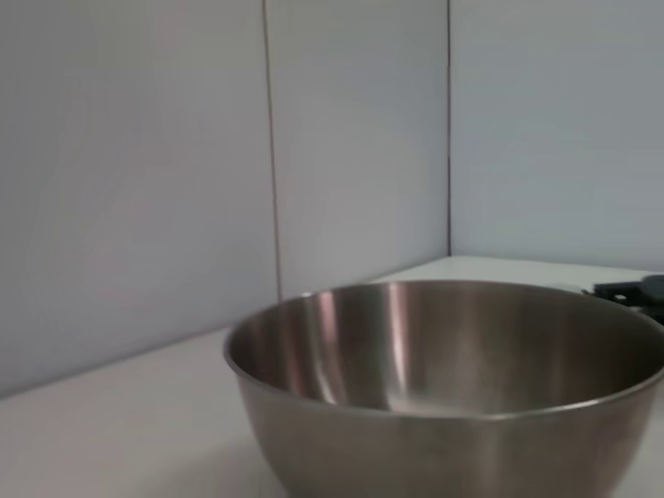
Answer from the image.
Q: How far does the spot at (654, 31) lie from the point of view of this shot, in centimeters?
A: 78.8 centimeters.
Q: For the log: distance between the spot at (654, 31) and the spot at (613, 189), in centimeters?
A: 20.0 centimeters.
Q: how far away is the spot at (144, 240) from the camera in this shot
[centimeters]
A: 58.5 centimeters.
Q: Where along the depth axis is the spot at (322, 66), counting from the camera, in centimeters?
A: 75.0 centimeters.
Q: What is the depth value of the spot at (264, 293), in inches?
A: 27.8 inches.
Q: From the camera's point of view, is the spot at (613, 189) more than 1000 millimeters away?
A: No.
